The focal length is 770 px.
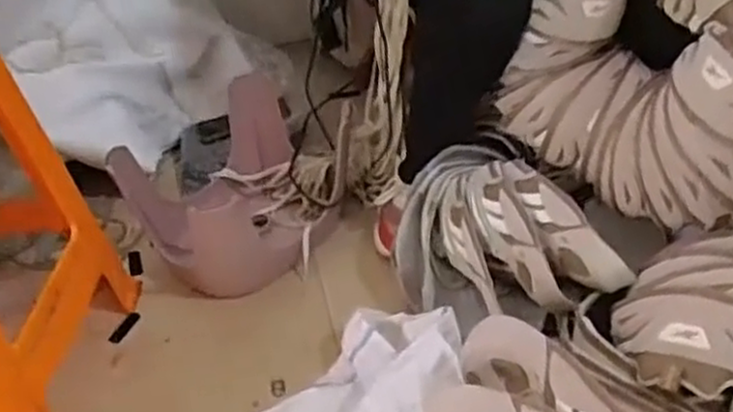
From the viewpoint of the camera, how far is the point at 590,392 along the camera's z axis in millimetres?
669

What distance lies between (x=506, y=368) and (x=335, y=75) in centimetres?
79.3

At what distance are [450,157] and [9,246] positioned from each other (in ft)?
2.257

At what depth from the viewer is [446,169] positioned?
101.6 centimetres

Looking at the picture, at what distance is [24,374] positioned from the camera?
0.822m

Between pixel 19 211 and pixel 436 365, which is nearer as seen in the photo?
pixel 436 365

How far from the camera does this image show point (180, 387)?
1.001 metres

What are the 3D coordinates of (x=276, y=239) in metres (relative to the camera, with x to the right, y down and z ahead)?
(-0.121, 0.045, 1.032)

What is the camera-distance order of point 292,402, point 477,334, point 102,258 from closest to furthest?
point 477,334 < point 292,402 < point 102,258

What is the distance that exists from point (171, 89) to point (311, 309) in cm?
53.6

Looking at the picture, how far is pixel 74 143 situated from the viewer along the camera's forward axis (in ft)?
4.105

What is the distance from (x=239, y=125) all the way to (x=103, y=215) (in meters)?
0.262

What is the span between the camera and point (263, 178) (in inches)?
48.78

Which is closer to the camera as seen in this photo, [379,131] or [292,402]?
[292,402]

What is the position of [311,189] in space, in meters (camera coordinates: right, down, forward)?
(-0.084, -0.026, 1.187)

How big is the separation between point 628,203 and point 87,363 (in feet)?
2.262

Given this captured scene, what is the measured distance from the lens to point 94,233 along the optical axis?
100.0 cm

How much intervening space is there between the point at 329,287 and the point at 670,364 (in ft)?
1.698

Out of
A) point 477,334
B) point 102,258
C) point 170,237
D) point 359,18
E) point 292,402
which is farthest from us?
point 359,18

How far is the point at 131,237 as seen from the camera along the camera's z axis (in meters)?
1.191

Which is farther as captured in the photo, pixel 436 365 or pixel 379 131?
pixel 379 131

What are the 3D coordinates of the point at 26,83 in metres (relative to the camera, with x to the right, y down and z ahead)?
(-0.531, -0.191, 1.201)

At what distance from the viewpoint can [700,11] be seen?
75.0 centimetres
